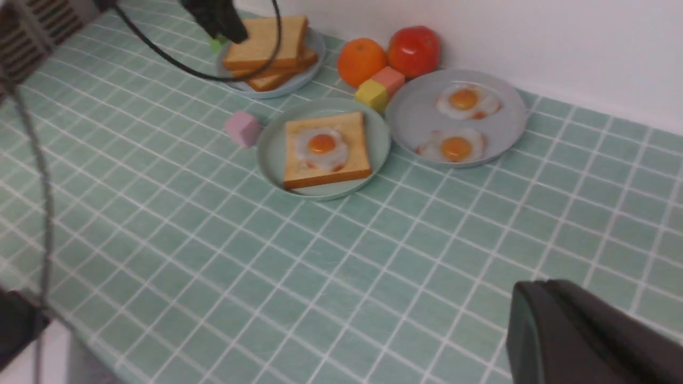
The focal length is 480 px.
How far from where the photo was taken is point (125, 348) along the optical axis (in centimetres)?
54.0

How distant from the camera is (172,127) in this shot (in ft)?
2.50

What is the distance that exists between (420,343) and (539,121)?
35.5 centimetres

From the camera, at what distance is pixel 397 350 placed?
49.5cm

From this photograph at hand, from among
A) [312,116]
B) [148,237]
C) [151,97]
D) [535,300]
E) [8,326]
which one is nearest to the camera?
[535,300]

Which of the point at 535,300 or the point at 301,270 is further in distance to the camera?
the point at 301,270

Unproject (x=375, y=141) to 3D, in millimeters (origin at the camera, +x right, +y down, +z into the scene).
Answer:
(33, -82, 667)

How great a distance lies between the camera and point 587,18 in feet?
1.89

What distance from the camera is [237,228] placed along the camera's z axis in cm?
62.1

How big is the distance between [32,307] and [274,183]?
0.32 m

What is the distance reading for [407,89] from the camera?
70.9 centimetres

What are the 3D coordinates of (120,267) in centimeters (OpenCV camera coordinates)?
(-29.0, 8.4, 61.0)

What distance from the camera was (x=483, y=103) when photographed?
0.68m

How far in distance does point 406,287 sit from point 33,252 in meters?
0.49

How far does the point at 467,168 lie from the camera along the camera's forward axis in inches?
24.72

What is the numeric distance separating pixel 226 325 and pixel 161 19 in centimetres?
70.5

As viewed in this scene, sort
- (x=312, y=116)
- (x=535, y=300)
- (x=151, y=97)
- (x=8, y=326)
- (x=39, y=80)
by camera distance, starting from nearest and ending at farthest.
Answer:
1. (x=535, y=300)
2. (x=8, y=326)
3. (x=312, y=116)
4. (x=151, y=97)
5. (x=39, y=80)

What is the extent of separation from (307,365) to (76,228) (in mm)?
390

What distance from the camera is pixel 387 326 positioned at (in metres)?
0.51

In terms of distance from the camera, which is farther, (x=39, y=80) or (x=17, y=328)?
(x=39, y=80)

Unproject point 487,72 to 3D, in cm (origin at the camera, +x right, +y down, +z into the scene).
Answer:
(20.0, -18.8, 71.3)

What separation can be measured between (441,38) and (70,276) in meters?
0.60

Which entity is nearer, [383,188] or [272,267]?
[272,267]
